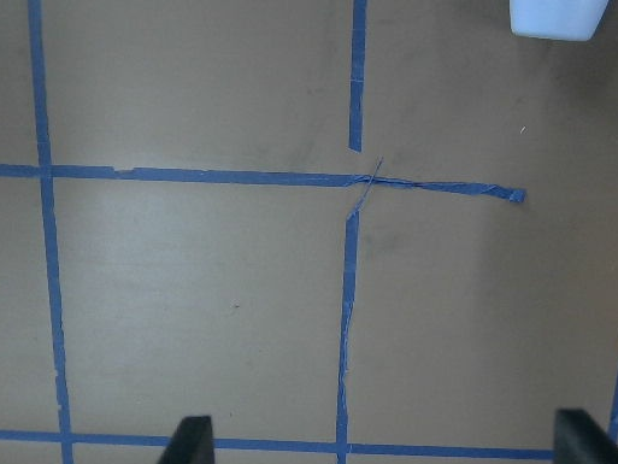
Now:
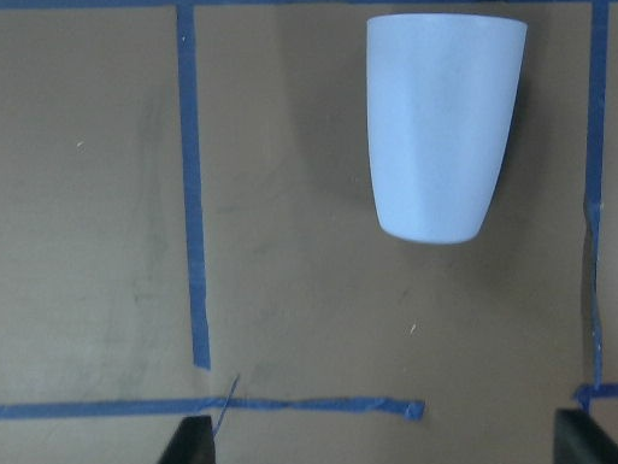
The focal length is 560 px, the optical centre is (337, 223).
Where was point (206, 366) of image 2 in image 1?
[358, 150]
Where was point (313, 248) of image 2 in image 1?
[450, 58]
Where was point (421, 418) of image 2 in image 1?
[521, 204]
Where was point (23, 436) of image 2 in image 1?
[214, 197]
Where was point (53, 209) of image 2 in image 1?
[252, 14]
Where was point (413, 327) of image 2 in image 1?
[523, 128]
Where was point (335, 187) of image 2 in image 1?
[472, 8]
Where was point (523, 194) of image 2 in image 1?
out of view
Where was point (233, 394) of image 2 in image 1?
[376, 173]
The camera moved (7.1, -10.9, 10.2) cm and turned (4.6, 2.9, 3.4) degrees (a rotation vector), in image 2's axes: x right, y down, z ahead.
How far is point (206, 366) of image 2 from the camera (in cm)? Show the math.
Same point in image 1: (358, 150)
Lens distortion: small
Without the rotation = (358, 150) rotated by (-4.6, -2.9, -3.4) degrees = (327, 195)
Parallax in y = 195 - 366 = -171 px
Pixels from centre = 195 - 223 = -28 px
Depth = (focal length * move down - pixels from centre * move ahead) / parallax = (560 * (-10.9) - (-28) * 10.2) / (-171) = (-6104 - (-285.6)) / (-171) = -5818.4 / (-171) = 34.0 cm
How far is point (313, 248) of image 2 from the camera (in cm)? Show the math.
Same point in image 1: (450, 58)
Lens distortion: small
Without the rotation = (450, 58) rotated by (-4.6, -2.9, -3.4) degrees = (410, 102)
Parallax in y = 102 - 248 = -146 px
Pixels from centre = 102 - 223 = -121 px
Depth = (focal length * move down - pixels from centre * move ahead) / parallax = (560 * (-10.9) - (-121) * 10.2) / (-146) = (-6104 - (-1234.2)) / (-146) = -4869.8 / (-146) = 33.4 cm
